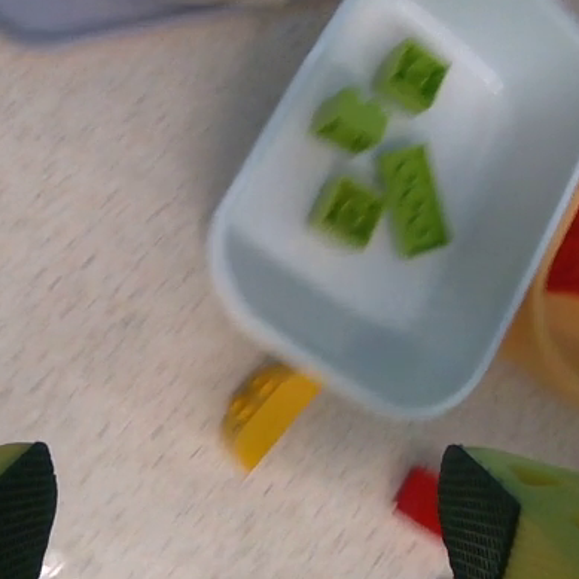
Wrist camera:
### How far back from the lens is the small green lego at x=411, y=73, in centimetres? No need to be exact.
34 centimetres

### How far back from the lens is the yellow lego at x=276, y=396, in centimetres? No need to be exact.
30 centimetres

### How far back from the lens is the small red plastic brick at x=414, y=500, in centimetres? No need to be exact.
33 centimetres

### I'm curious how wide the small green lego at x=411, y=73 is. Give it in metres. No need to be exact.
0.04 metres

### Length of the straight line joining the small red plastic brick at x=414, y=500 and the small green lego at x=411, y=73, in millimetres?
249 millimetres

